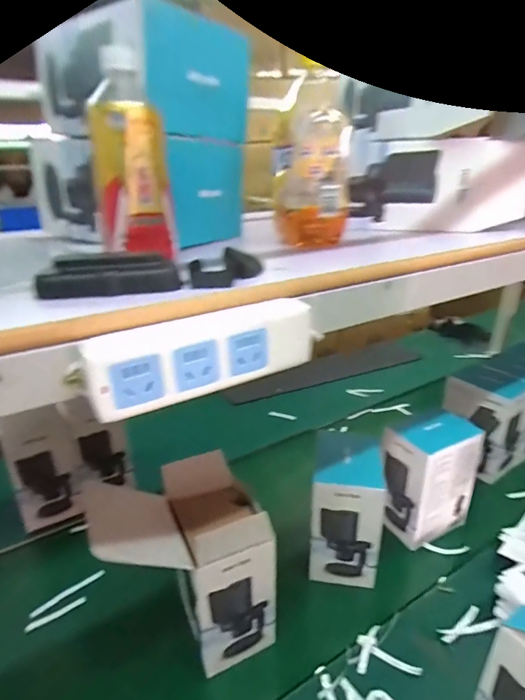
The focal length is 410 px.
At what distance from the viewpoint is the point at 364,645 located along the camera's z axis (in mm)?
653

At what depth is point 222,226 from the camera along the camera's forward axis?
1.698 feet

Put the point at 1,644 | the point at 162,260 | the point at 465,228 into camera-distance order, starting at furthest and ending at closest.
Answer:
the point at 1,644 → the point at 465,228 → the point at 162,260

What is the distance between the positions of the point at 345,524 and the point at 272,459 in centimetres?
42.7

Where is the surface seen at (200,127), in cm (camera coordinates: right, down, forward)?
(-6.7, -23.8, 44.3)

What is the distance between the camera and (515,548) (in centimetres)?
78.1

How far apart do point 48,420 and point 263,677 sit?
711 millimetres

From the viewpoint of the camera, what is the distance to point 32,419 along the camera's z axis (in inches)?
30.35

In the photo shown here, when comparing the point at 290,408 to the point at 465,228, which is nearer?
the point at 465,228

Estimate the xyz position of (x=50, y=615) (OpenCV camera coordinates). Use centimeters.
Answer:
(-37.1, 46.4, 72.6)

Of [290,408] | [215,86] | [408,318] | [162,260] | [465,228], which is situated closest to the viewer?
[162,260]

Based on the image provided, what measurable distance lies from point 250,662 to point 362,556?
41.2 cm

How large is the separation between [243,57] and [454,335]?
1642 millimetres

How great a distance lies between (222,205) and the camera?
0.508 m

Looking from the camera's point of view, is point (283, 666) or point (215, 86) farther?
point (283, 666)

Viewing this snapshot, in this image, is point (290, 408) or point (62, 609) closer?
point (62, 609)

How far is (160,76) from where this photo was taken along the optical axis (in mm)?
378

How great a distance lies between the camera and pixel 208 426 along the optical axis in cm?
119.3

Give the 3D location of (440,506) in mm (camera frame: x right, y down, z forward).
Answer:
(352, 309, 819)

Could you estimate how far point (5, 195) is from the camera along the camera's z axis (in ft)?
5.735

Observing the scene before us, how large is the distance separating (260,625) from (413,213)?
0.652 meters

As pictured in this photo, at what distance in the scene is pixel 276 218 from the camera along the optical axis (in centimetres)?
51.7

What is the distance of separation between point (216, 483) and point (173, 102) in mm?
533
